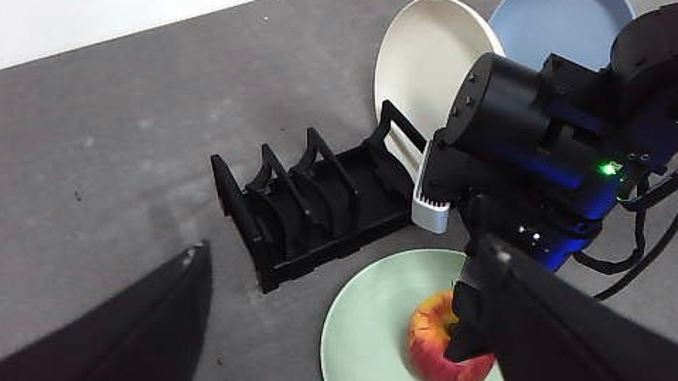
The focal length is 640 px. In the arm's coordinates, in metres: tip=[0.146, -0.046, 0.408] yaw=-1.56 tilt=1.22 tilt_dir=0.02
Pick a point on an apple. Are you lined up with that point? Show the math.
Apple: at (431, 323)
Where the gripper would land, going straight down: below the picture
Gap right in the picture ≈ 0.060 m
Gap up in the picture ≈ 0.201 m
Picture right, in the arm's axes = (cos(yaw), sin(yaw)) = (cos(-1.56), sin(-1.56)) = (0.011, -1.000)
Picture up, in the arm's axes = (-sin(yaw), cos(yaw)) = (1.000, 0.011)
Move = gap right × picture right + gap up × picture up = 0.060 × (0.011, -1.000) + 0.201 × (1.000, 0.011) = (0.202, -0.058) m
New position = tip + move = (0.146, -0.046) + (0.202, -0.058) = (0.348, -0.104) m
Distance to move = √(0.202² + (-0.058)²) = 0.210 m
Lined up (within 0.02 m)? 0.210 ≥ 0.02, so no
